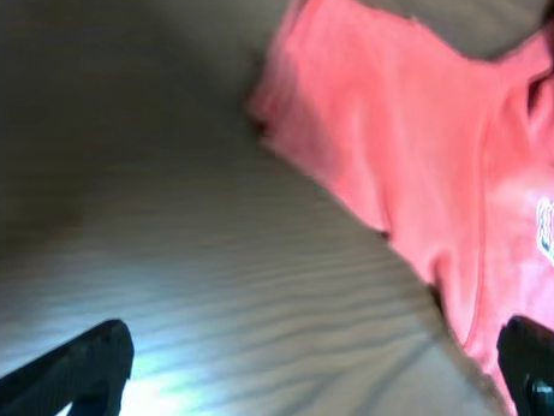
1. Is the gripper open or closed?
Open
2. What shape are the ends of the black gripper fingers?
Rounded
3. How far would the fingers have to move in a straight line to touch the shirt seen at 446,164?
16.1 cm
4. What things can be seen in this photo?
A pinkish-red garment on a wood-grain surface, with two black gripper fingers at the bottom edge.
